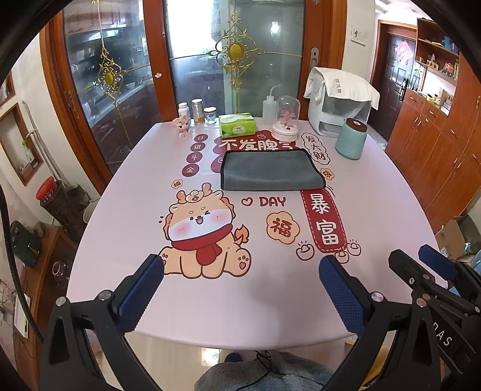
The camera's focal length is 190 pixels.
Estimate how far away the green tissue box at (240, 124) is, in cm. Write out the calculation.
Real size ~ 13.5 cm
Edge pixels: (219, 127), (255, 122)
Apparent size = sqrt((255 - 219)**2 + (127 - 122)**2) = 36 px
Distance = focal length * real size / apparent size = 190 * 13.5 / 36 = 71.2 cm
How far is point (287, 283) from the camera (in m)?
0.34
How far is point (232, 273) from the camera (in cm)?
35.7
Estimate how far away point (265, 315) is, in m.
0.30
